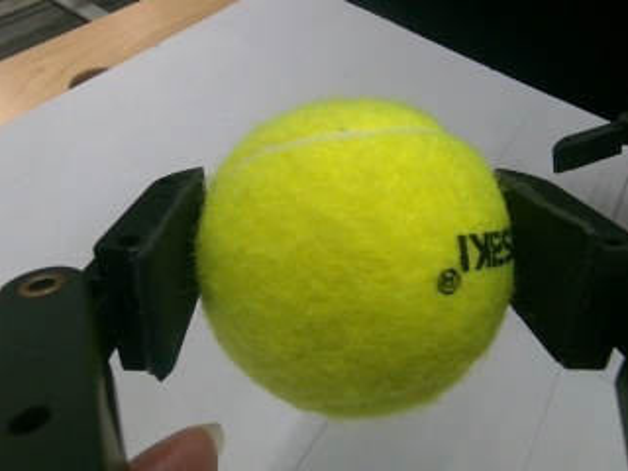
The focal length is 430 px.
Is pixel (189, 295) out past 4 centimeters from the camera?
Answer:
Yep.
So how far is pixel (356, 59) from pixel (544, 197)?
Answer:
~35.1 centimeters.
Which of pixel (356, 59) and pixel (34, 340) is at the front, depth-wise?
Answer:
Pixel (34, 340).
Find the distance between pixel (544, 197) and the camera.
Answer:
~8.9 centimeters.
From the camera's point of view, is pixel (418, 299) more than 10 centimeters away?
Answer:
Nope.
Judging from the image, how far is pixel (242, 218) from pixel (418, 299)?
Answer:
~3.6 centimeters.
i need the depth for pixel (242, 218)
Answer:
~8.1 centimeters.
